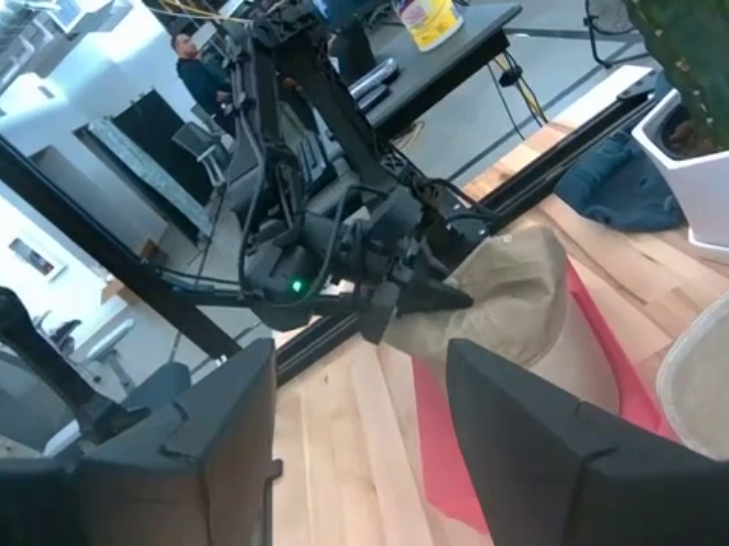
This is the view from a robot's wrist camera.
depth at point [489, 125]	3.03 meters
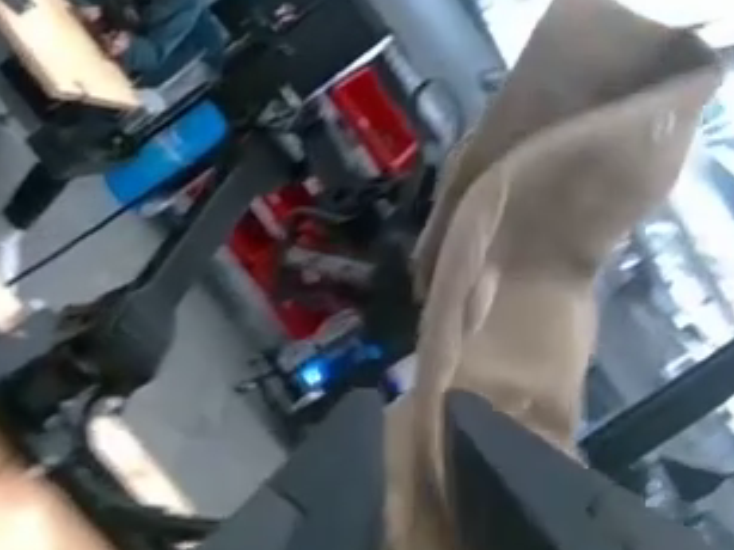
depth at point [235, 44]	4.86 meters
